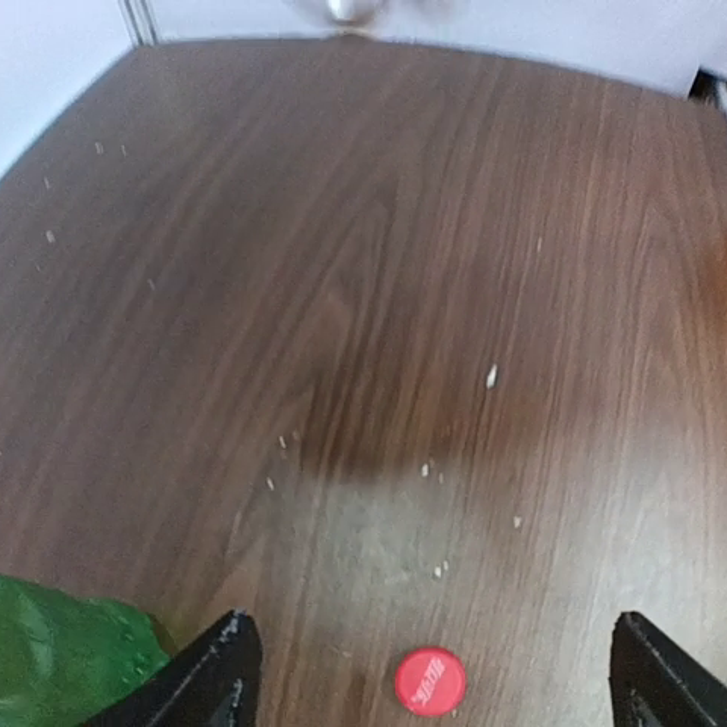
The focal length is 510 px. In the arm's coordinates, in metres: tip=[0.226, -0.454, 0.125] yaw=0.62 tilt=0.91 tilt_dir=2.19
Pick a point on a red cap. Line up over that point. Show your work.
Red cap: at (432, 677)
Where the gripper would land: (434, 635)
Gap right in the picture ~ -0.001 m
Gap up in the picture ~ -0.018 m
Picture right, in the arm's axes = (cos(yaw), sin(yaw)) = (cos(0.62), sin(0.62)) = (0.814, 0.581)
Picture up, in the arm's axes = (-sin(yaw), cos(yaw)) = (-0.581, 0.814)
Move = gap right * picture right + gap up * picture up = -0.001 * (0.814, 0.581) + (-0.018) * (-0.581, 0.814) = (0.010, -0.015) m
New position = tip + move = (0.226, -0.454) + (0.010, -0.015) = (0.236, -0.469) m
Length of the move = sqrt(0.010**2 + (-0.015)**2) = 0.018 m
Lined up before moving (within 0.02 m)? 0.018 < 0.02, so yes
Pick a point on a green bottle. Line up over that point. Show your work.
Green bottle: at (31, 655)
Where the gripper would land: (434, 635)
Gap right in the picture ~ -0.122 m
Gap up in the picture ~ -0.021 m
Picture right, in the arm's axes = (cos(yaw), sin(yaw)) = (cos(0.62), sin(0.62)) = (0.814, 0.581)
Picture up, in the arm's axes = (-sin(yaw), cos(yaw)) = (-0.581, 0.814)
Move = gap right * picture right + gap up * picture up = -0.122 * (0.814, 0.581) + (-0.021) * (-0.581, 0.814) = (-0.087, -0.088) m
New position = tip + move = (0.226, -0.454) + (-0.087, -0.088) = (0.139, -0.542) m
Length of the move = sqrt((-0.087)**2 + (-0.088)**2) = 0.124 m
Lined up before moving (within 0.02 m)? 0.124 >= 0.02, so no
